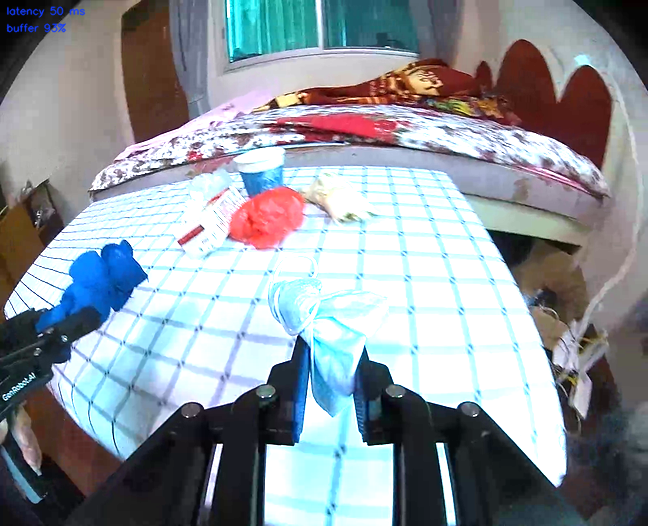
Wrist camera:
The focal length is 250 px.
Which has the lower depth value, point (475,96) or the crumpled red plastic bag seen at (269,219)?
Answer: The crumpled red plastic bag seen at (269,219).
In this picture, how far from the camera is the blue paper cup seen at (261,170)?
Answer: 29.8 centimetres.
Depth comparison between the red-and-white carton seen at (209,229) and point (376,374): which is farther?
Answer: The red-and-white carton seen at (209,229).
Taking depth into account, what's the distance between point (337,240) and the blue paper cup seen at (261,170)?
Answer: 14.1 centimetres.
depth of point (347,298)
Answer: 11.5 centimetres.
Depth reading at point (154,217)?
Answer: 39.5 centimetres.
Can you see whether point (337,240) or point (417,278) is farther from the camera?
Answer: Point (337,240).
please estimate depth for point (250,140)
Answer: 52.0 centimetres.
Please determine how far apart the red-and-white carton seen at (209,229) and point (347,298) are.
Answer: 20.5 centimetres.
